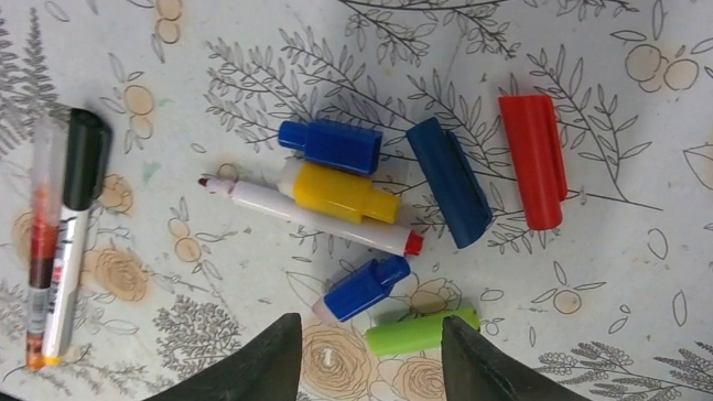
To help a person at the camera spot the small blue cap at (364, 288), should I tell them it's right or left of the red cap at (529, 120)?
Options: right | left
left
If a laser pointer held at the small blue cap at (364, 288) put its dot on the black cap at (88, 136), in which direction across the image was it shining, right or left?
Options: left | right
left
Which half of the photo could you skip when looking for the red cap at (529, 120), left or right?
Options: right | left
left
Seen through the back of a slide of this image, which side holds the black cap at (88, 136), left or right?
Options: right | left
right
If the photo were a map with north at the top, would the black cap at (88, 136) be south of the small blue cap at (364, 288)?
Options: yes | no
no
